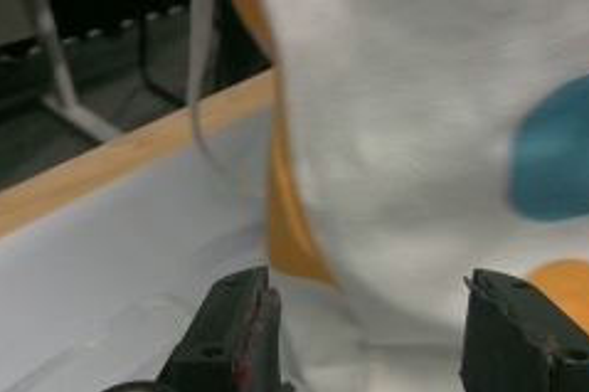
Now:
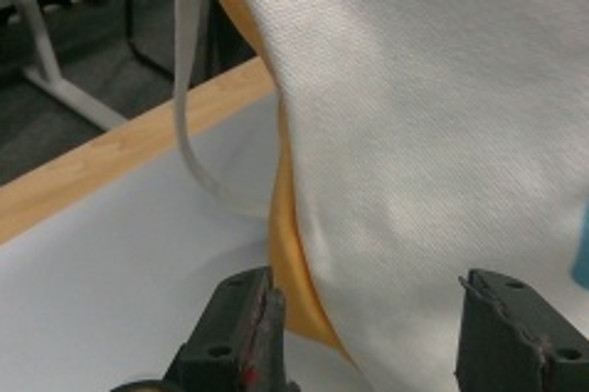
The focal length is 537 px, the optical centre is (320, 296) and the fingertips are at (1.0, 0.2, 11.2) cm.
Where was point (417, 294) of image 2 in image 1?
[383, 211]
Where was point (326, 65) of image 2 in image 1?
[309, 25]
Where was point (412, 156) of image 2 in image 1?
[377, 100]
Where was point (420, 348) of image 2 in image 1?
[386, 261]
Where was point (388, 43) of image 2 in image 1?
[355, 10]
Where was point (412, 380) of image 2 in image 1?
[380, 289]
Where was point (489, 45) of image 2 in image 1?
[429, 12]
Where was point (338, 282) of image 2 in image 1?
[320, 204]
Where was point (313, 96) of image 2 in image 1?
[300, 48]
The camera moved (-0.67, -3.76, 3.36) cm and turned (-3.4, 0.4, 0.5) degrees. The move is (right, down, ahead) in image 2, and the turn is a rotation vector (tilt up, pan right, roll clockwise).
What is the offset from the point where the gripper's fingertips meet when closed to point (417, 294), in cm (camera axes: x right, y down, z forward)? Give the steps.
Same point in image 1: (383, 211)
Lens distortion: small
With the camera's turn undone = (383, 211) rotated by (3.4, -0.4, -0.5) degrees = (379, 178)
Disparity in y = 178 - 294 = -116 px
Pixels from centre = 178 - 296 = -118 px
Depth = (focal length · move down - pixels from centre · move ahead) / disparity = (537 · (-3.76) - (-118) · 3.36) / (-116) = (-2019.12 - (-396.48)) / (-116) = -1622.64 / (-116) = 14.0 cm
Right of the camera = (x - centre x) · depth / focal length = (417 - 320) · 14.0 / 537 = 2.5 cm
Down from the camera = (y - centre y) · depth / focal length = (294 - 296) · 14.0 / 537 = -0.1 cm
Offset = (right, down, depth) - fingertips = (2.5, -0.1, 14.0) - (1.0, 0.2, 11.2) = (1.5, -0.3, 2.8) cm
Would closing now pinch that exact spot? no
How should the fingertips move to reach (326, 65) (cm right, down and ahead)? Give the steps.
Same point in image 1: (309, 25)
Lens distortion: small
With the camera's turn undone = (309, 25) rotated by (3.4, -0.4, -0.5) degrees = (302, -16)
Disparity in y = -16 - 65 = -81 px
Pixels from centre = -16 - 296 = -312 px
Depth = (focal length · move down - pixels from centre · move ahead) / disparity = (537 · (-3.76) - (-312) · 3.36) / (-81) = (-2019.12 - (-1048.32)) / (-81) = -970.8 / (-81) = 12.0 cm
Right of the camera = (x - centre x) · depth / focal length = (326 - 320) · 12.0 / 537 = 0.1 cm
Down from the camera = (y - centre y) · depth / focal length = (65 - 296) · 12.0 / 537 = -5.2 cm
Offset = (right, down, depth) - fingertips = (0.1, -5.2, 12.0) - (1.0, 0.2, 11.2) = (-0.9, -5.4, 0.8) cm
Would closing now pinch that exact spot? no
